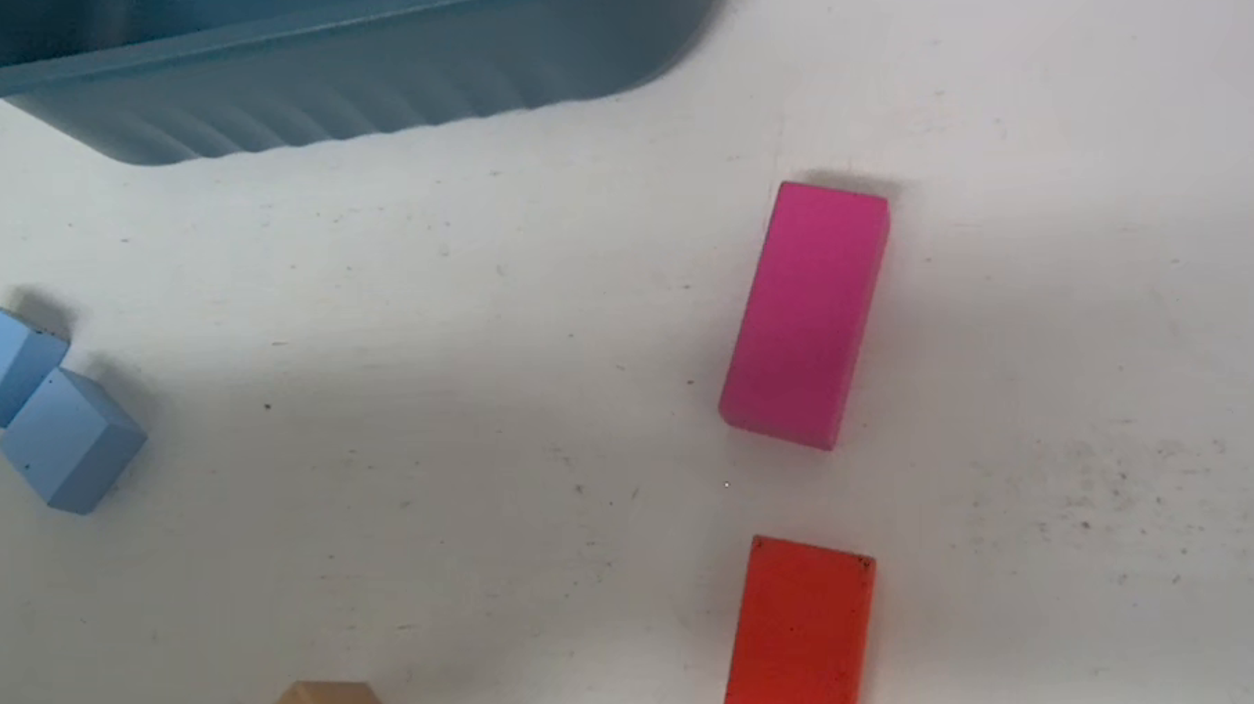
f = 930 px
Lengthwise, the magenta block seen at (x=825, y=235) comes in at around 2.4 inches.
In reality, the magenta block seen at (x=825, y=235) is 1.2 inches wide.
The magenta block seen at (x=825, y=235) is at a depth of 9.3 inches.
